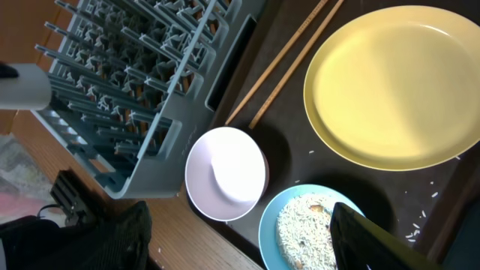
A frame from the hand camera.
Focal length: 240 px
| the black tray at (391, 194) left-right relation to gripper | right |
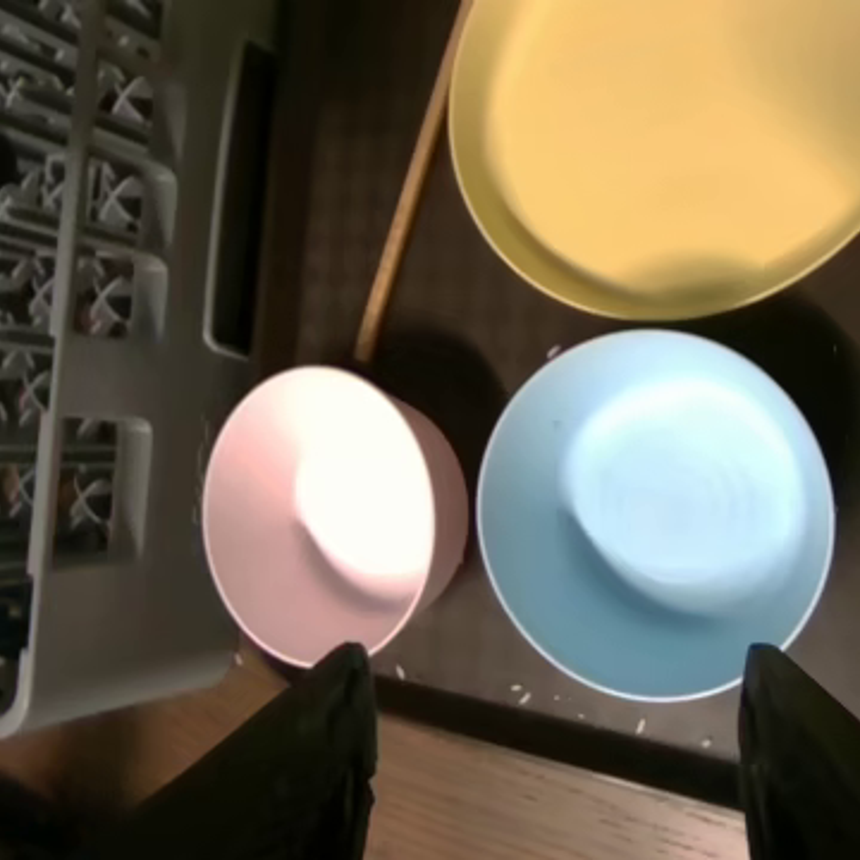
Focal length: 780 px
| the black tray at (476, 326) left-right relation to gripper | left |
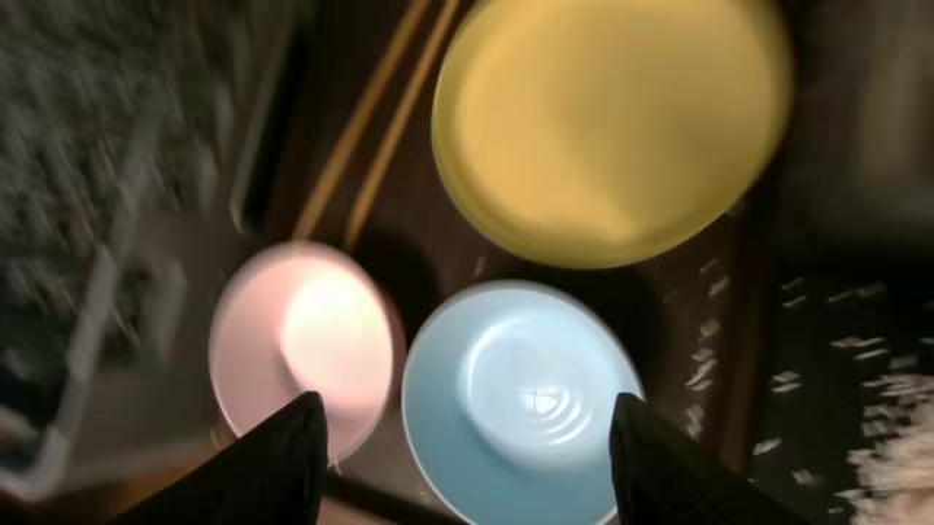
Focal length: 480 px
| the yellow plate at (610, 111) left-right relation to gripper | right |
